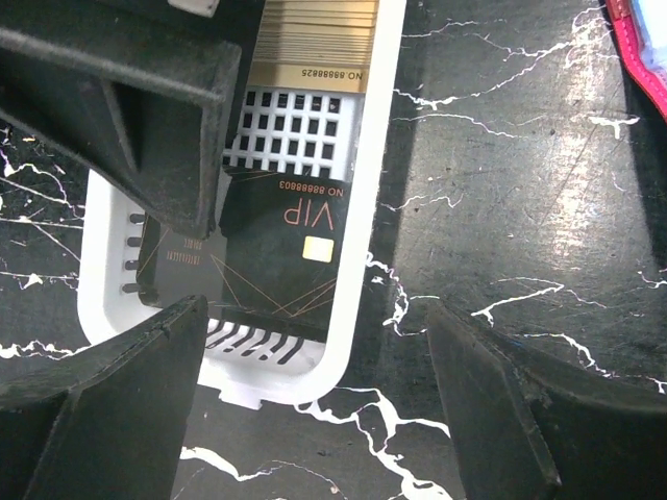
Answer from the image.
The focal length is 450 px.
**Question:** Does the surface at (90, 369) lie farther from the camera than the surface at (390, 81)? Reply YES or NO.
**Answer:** NO.

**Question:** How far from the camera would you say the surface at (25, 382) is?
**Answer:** Roughly 7.8cm.

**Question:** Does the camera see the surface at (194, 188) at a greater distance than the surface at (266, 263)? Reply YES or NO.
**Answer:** NO.

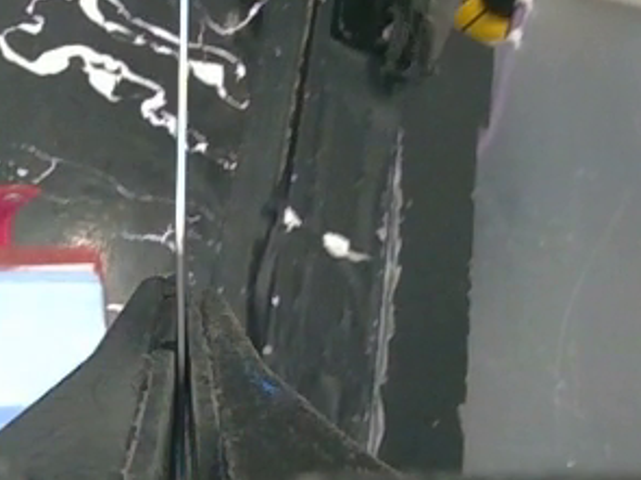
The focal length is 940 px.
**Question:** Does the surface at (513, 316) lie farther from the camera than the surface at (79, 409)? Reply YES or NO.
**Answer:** YES.

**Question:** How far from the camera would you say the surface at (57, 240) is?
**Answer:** Roughly 42.2cm.

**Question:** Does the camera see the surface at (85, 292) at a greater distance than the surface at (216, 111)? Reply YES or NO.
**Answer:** NO.

